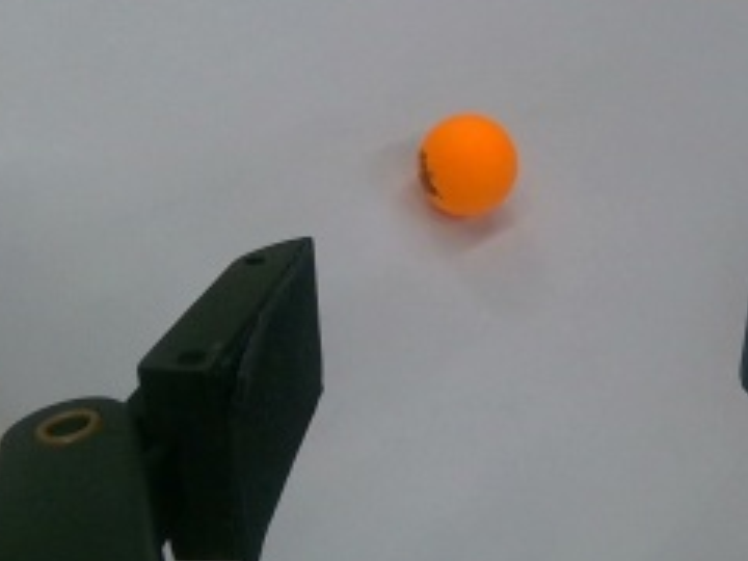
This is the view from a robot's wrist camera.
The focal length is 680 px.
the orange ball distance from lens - 25.9 cm
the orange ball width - 3.6 cm
